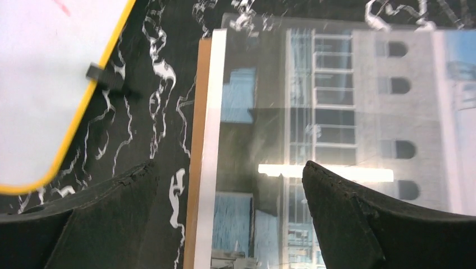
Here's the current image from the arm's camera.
> my fingertips and the pane seen at (329, 97): how far apart?
Approximately 5.2 inches
